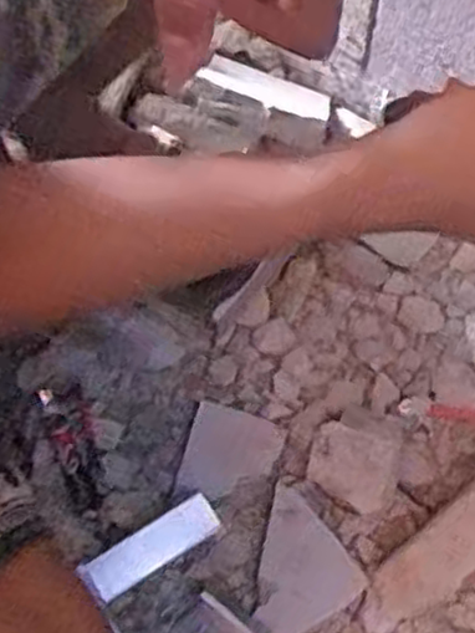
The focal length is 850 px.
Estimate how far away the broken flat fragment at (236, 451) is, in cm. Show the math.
Edges: (241, 410), (214, 501)
True size ~ 8.2 cm
Size in pixels = sqrt((241 - 214)**2 + (501 - 410)**2) = 95 px
Depth = focal length * true size / size in pixels = 850 * 8.2 / 95 = 73.4 cm
